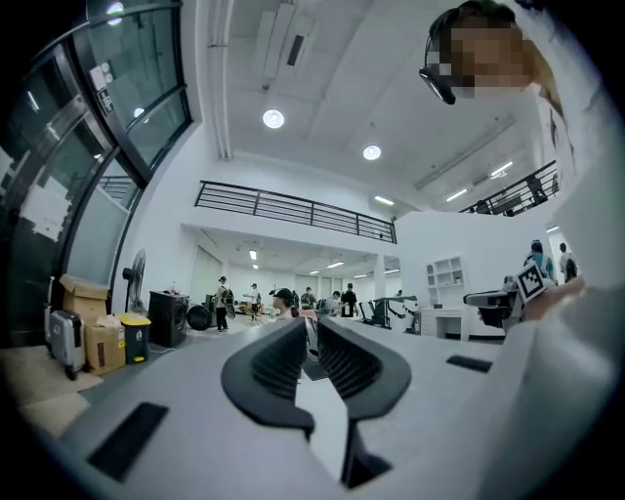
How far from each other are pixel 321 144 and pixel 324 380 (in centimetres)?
585.7

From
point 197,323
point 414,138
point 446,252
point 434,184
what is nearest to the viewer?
point 197,323

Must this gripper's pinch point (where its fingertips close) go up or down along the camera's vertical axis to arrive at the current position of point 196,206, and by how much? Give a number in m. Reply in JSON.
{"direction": "up", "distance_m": 1.050}

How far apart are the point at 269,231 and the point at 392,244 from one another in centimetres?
390.0

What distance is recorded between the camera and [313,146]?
4.572m

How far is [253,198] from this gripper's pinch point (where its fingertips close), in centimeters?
398.6

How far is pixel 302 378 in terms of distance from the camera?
54.0cm

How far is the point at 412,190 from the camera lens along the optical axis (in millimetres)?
5905

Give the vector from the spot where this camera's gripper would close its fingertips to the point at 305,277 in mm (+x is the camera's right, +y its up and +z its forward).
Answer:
(-258, -1414, 6916)

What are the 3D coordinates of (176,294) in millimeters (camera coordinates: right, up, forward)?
(-2320, -814, 1964)

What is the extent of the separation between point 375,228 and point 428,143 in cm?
371.1

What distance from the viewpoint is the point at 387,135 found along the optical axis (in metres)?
3.830

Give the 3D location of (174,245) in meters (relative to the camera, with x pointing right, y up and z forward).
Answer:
(-2.957, 0.043, 2.532)

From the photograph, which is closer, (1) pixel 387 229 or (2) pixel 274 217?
(2) pixel 274 217

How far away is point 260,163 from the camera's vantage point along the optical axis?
4000 mm

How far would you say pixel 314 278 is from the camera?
6.853 meters

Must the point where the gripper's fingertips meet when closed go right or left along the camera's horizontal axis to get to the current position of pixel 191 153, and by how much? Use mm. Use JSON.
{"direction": "left", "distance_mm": 2620}

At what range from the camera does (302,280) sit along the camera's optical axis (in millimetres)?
6971

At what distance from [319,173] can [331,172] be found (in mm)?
386

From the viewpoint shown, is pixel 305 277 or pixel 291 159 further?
pixel 305 277

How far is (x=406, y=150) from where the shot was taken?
4207 millimetres

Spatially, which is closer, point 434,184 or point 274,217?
point 274,217

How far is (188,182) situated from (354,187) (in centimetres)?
502.9

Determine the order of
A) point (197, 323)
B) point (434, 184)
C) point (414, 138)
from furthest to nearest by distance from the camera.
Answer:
point (434, 184) → point (414, 138) → point (197, 323)

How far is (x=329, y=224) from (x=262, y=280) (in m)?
4.111

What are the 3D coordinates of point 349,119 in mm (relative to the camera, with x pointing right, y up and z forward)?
(1188, 3927, 3591)

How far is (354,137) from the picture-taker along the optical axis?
4.124 metres
